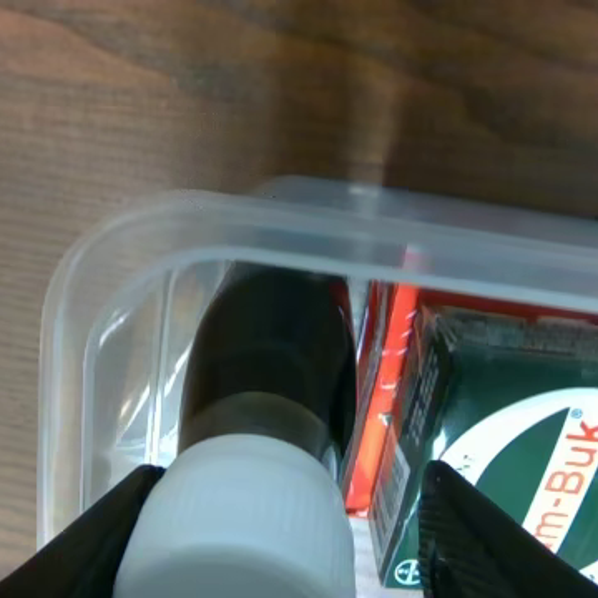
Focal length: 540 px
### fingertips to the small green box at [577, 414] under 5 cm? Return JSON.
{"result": false}

